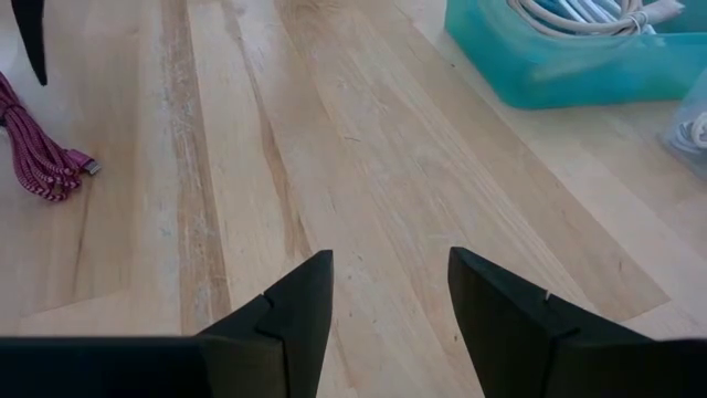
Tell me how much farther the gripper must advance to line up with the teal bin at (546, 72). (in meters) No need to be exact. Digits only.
0.22
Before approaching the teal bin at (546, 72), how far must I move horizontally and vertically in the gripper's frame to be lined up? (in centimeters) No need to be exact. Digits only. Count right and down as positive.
(15, -5)
